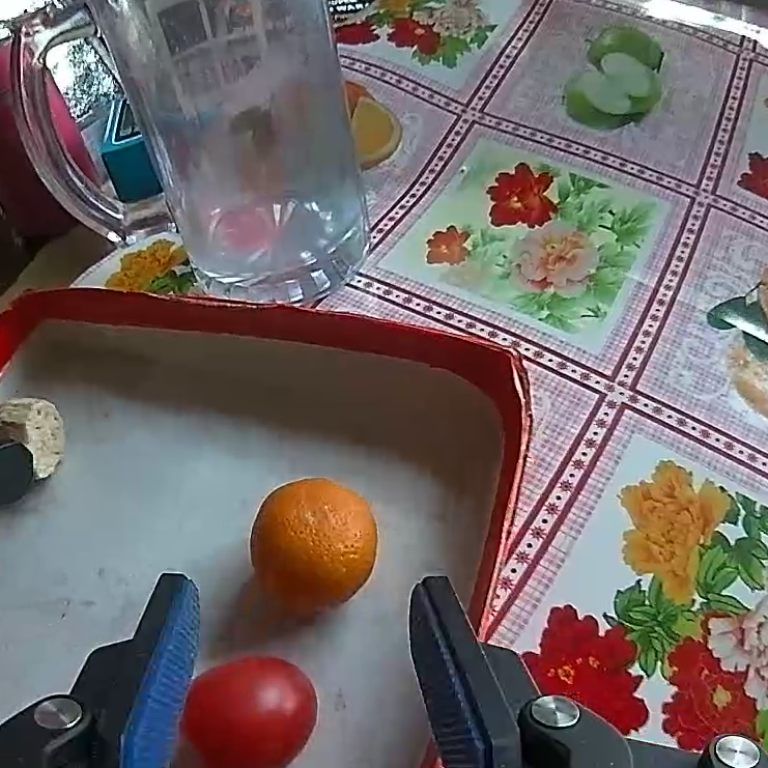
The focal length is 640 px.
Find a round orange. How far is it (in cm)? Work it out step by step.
Position in the image: (314, 530)
Edges: (313, 478), (313, 610)
Size in the image = 610 - 478 = 132 px
Actual size ≈ 3.5 cm
Depth = focal length * actual size / size in the image = 640 * 3.5 / 132 = 17.0 cm
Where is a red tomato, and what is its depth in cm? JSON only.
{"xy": [251, 712], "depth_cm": 13.6}
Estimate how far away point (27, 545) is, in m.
0.208
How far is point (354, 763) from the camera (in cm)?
14.7
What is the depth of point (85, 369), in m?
0.250
